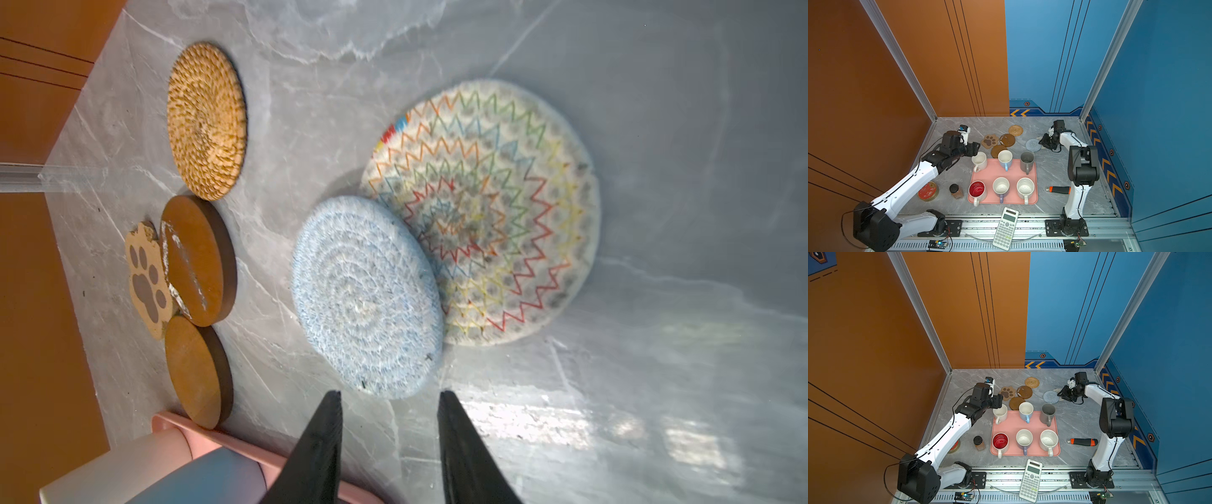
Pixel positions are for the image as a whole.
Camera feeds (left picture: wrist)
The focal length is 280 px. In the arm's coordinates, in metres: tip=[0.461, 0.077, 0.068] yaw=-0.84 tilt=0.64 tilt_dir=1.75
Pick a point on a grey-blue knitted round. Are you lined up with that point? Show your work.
Grey-blue knitted round: pixel (367, 297)
Where the gripper would land if lowered vertically: (436, 354)
Error right in the image ≈ -0.041 m
Error up in the image ≈ 0.016 m
Image right, in the arm's axes = (cos(yaw), sin(yaw)) = (cos(-0.84), sin(-0.84)) = (0.667, -0.745)
Image up, in the arm's axes = (-sin(yaw), cos(yaw)) = (0.745, 0.667)
Move = error right × image right + error up × image up = -0.041 × (0.667, -0.745) + 0.016 × (0.745, 0.667) = (-0.015, 0.041) m
New position = tip + move = (0.461, 0.077) + (-0.015, 0.041) = (0.446, 0.118) m
Distance to move = √((-0.015)² + 0.041²) = 0.044 m
Lined up (within 0.02 m)? 0.044 ≥ 0.02, so no
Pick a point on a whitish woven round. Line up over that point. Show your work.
Whitish woven round: pixel (503, 210)
Where the gripper would land if lowered vertically: (436, 354)
Error right in the image ≈ 0.024 m
Error up in the image ≈ 0.060 m
Image right, in the arm's axes = (cos(yaw), sin(yaw)) = (cos(-0.84), sin(-0.84)) = (0.667, -0.745)
Image up, in the arm's axes = (-sin(yaw), cos(yaw)) = (0.745, 0.667)
Move = error right × image right + error up × image up = 0.024 × (0.667, -0.745) + 0.060 × (0.745, 0.667) = (0.061, 0.022) m
New position = tip + move = (0.461, 0.077) + (0.061, 0.022) = (0.522, 0.099) m
Distance to move = √(0.061² + 0.022²) = 0.065 m
Lined up before the move (within 0.02 m)? 0.065 ≥ 0.02, so no
